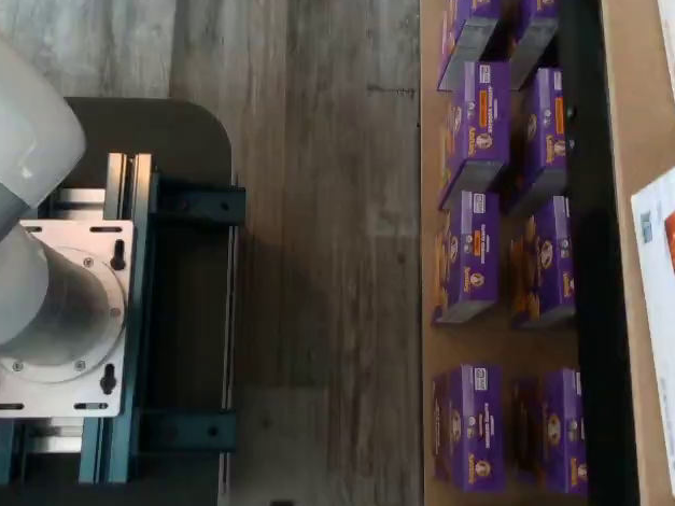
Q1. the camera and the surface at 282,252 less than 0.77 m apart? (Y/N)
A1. N

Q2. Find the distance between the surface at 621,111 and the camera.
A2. Depth: 0.341 m.

